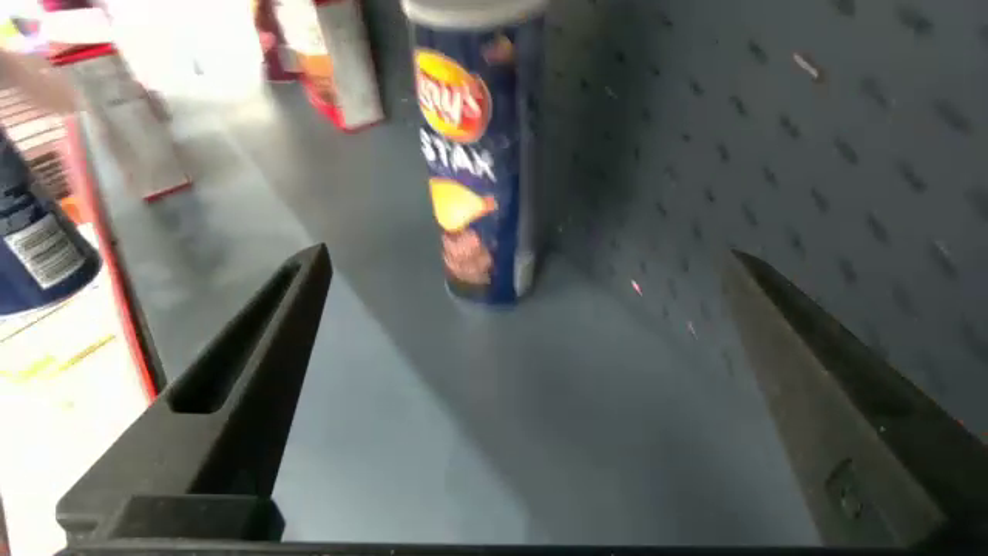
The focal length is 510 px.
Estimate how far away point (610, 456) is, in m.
0.304
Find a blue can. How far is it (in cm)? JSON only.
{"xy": [474, 37], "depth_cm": 23.0}
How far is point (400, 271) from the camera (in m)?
0.417
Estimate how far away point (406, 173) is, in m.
0.512
